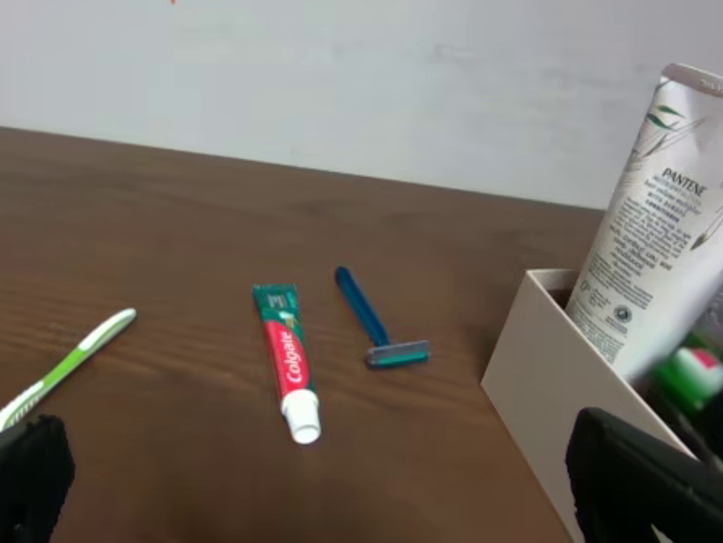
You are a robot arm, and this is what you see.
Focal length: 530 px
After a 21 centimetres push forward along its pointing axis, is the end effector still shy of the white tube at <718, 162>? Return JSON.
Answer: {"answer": false}
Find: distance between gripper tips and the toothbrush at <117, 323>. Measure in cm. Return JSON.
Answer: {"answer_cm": 28.6}
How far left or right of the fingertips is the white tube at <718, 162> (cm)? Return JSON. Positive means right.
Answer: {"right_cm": 16.7}
